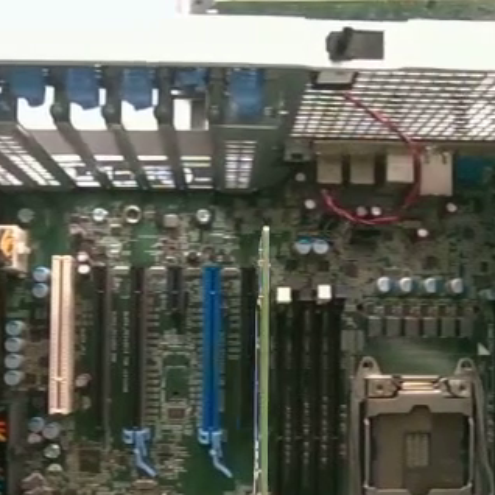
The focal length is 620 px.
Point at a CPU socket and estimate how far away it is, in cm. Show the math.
Location: (414, 427)
Edges: (349, 449), (478, 449)
Span in the image = 478 − 349 = 129 px
Actual span ≈ 7.1 cm
Distance = focal length × actual span ÷ span in the image = 620 × 7.1 ÷ 129 = 34.1 cm
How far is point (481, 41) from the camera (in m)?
0.199
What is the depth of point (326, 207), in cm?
34.7
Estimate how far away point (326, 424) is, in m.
0.341
